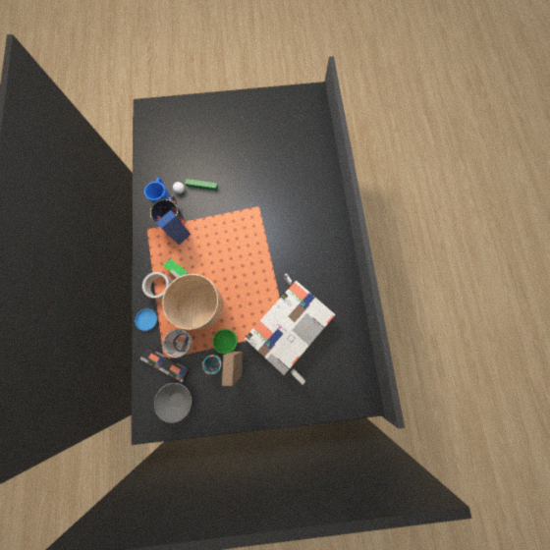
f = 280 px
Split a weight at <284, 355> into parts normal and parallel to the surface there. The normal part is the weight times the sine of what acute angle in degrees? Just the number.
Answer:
90
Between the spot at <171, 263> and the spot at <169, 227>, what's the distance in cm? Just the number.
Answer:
14.0
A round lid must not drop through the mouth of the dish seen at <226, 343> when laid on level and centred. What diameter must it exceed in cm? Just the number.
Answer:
7.5
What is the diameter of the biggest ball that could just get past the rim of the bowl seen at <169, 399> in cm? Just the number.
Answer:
11.4
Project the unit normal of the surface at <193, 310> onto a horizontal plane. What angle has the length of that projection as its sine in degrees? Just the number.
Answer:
0
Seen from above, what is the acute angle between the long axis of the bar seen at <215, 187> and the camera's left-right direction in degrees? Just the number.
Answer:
9
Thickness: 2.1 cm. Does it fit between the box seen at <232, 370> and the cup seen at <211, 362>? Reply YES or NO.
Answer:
YES
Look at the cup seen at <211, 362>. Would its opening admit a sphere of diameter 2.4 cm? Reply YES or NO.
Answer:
YES
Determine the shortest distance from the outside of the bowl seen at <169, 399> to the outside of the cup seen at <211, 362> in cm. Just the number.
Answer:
8.6
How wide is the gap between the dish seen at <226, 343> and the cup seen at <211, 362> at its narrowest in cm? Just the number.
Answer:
1.3
